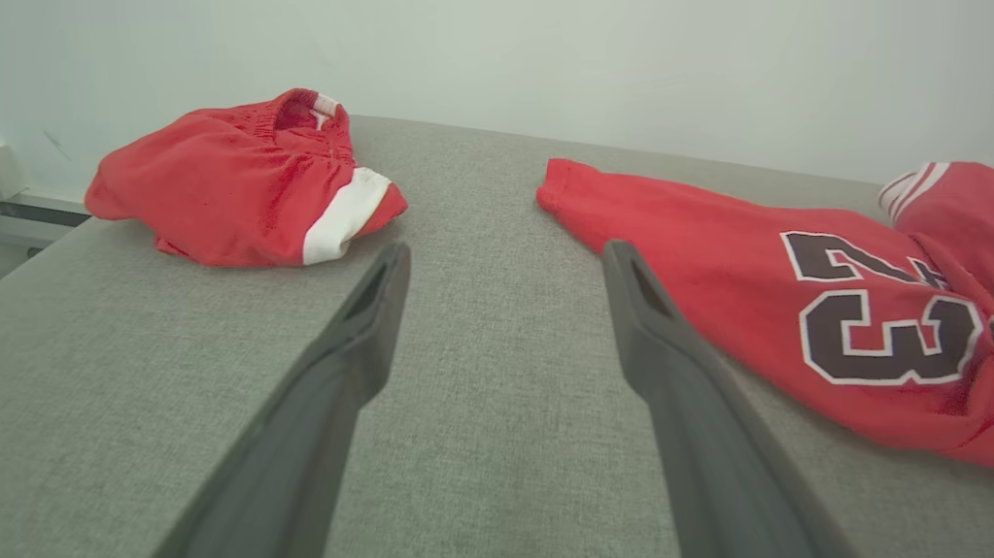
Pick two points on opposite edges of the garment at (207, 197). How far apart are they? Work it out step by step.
Actual span ~ 14.3 cm
Edge pixels: (109, 219), (356, 165)
Span in pixels = sqrt((356 - 109)**2 + (219 - 165)**2) = 253 px
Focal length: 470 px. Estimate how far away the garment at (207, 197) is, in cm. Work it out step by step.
Depth = focal length * actual span / span in pixels = 470 * 14.3 / 253 = 26.6 cm
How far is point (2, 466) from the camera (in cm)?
16.8
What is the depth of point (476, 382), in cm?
21.3
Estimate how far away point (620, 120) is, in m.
0.621
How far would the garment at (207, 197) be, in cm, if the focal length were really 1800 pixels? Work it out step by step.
Depth = focal length * actual span / span in pixels = 1800 * 14.3 / 253 = 101.7 cm
